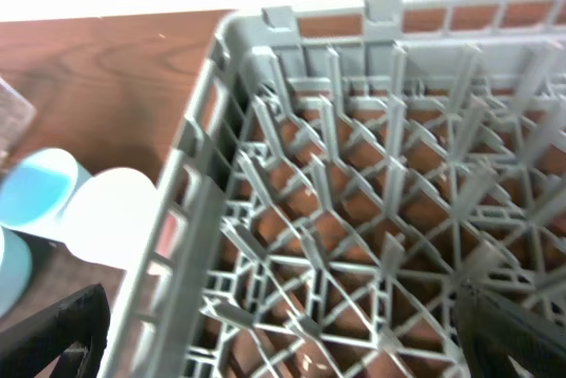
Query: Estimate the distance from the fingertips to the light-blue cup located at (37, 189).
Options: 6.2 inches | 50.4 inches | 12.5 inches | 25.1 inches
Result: 12.5 inches
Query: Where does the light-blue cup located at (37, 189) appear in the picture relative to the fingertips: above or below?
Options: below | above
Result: above
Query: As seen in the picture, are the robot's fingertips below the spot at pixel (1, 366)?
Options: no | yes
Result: no
